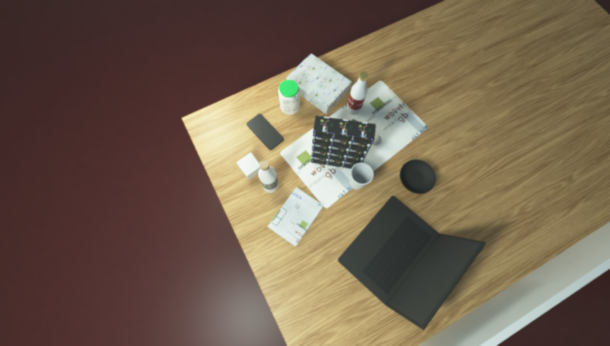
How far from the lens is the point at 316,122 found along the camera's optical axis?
984 mm

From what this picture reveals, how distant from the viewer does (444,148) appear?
1274 mm

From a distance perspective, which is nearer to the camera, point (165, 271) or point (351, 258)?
point (351, 258)

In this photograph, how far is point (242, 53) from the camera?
2.352 meters

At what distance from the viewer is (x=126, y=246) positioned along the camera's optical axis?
1.904m

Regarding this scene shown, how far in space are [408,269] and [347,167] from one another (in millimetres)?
429

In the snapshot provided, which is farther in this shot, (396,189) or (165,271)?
(165,271)

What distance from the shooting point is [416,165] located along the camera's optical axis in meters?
1.234

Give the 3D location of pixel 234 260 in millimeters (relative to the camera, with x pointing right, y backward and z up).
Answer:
(-420, -1882, -518)

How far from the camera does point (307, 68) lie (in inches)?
52.02

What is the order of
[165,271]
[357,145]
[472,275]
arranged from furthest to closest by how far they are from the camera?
[165,271]
[472,275]
[357,145]

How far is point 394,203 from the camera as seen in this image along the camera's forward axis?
1188mm

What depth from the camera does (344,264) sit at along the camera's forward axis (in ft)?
3.662

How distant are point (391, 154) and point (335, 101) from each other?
313 mm

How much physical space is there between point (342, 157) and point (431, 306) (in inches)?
21.52

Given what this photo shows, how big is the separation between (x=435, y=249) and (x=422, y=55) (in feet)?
2.801

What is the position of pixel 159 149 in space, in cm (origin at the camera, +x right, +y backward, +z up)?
(-96.4, -210.4, 15.5)

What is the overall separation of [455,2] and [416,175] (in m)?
0.914

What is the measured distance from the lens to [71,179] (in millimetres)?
2034

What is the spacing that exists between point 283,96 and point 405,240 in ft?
2.280

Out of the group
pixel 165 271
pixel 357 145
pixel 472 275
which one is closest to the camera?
pixel 357 145

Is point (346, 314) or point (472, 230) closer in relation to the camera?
point (346, 314)

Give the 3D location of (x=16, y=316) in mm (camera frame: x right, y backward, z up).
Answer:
(-1612, -1777, -799)
